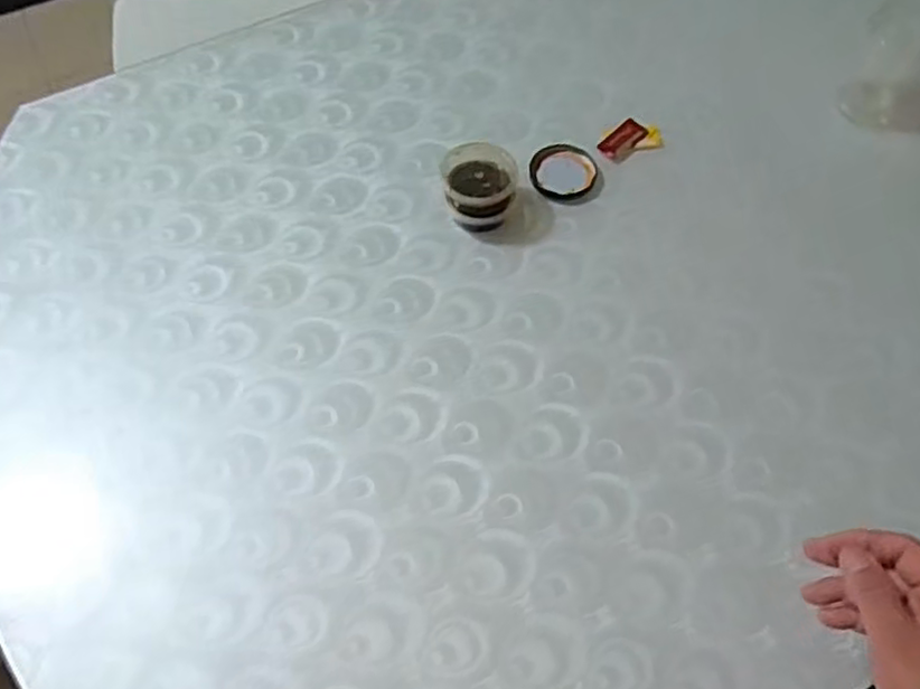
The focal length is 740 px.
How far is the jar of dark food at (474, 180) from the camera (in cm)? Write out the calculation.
Endpoints: (478, 141), (478, 231)
True size ≈ 8.4 cm
Apparent size = 231 - 141 = 90 px
Distance from the camera = focal length · true size / apparent size = 740 · 8.4 / 90 = 69.1 cm
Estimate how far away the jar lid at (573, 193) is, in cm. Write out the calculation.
Endpoints: (529, 173), (599, 173)
True size ≈ 7.0 cm
Apparent size = 599 - 529 = 70 px
Distance from the camera = focal length · true size / apparent size = 740 · 7.0 / 70 = 74.0 cm
